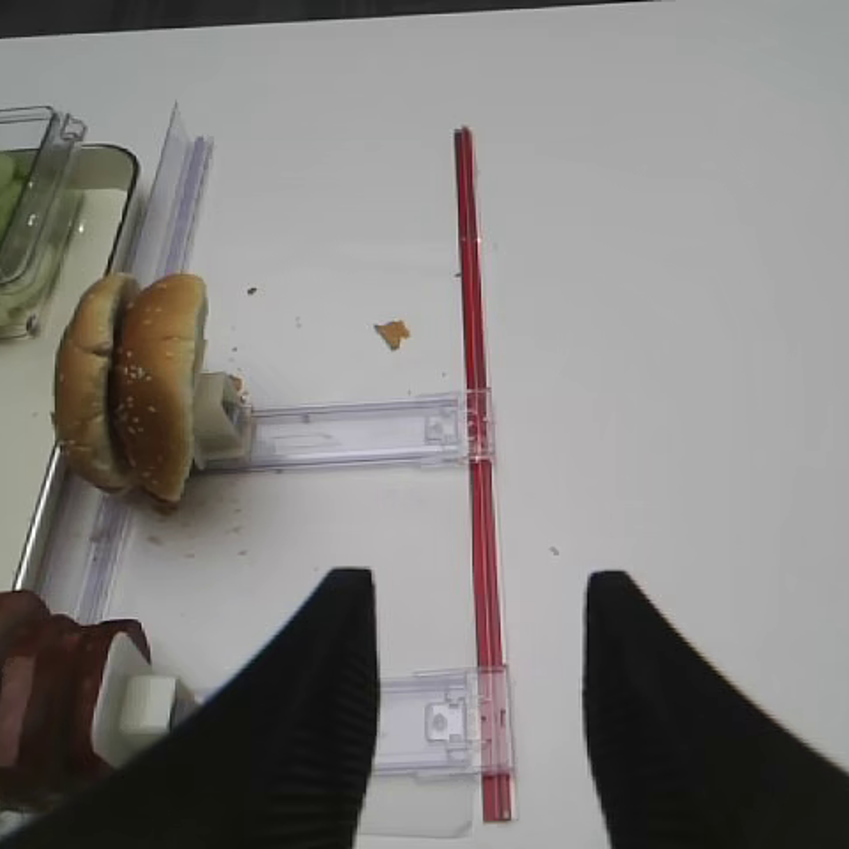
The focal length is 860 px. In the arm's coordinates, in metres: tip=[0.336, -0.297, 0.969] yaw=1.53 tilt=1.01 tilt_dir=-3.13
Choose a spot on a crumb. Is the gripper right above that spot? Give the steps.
Crumb: at (393, 329)
Going straight down, the gripper lands: below the image
Offset right in the image ≈ -0.061 m
Offset up in the image ≈ 0.247 m
Image right, in the arm's axes = (cos(yaw), sin(yaw)) = (cos(1.53), sin(1.53)) = (0.041, 0.999)
Image up, in the arm's axes = (-sin(yaw), cos(yaw)) = (-0.999, 0.041)
Move = offset right × image right + offset up × image up = -0.061 × (0.041, 0.999) + 0.247 × (-0.999, 0.041) = (-0.249, -0.051) m
Target = tip + move = (0.336, -0.297) + (-0.249, -0.051) = (0.087, -0.348) m
Distance to move = √((-0.249)² + (-0.051)²) = 0.254 m
Lined up (within 0.02 m)? 0.254 ≥ 0.02, so no
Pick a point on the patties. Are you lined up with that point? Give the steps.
Patties: at (20, 699)
Going straight down, the gripper lands: below the image
Offset right in the image ≈ -0.156 m
Offset up in the image ≈ 0.041 m
Image right, in the arm's axes = (cos(yaw), sin(yaw)) = (cos(1.53), sin(1.53)) = (0.041, 0.999)
Image up, in the arm's axes = (-sin(yaw), cos(yaw)) = (-0.999, 0.041)
Move = offset right × image right + offset up × image up = -0.156 × (0.041, 0.999) + 0.041 × (-0.999, 0.041) = (-0.047, -0.154) m
Target = tip + move = (0.336, -0.297) + (-0.047, -0.154) = (0.289, -0.451) m
Distance to move = √((-0.047)² + (-0.154)²) = 0.161 m
Lined up (within 0.02 m)? 0.161 ≥ 0.02, so no
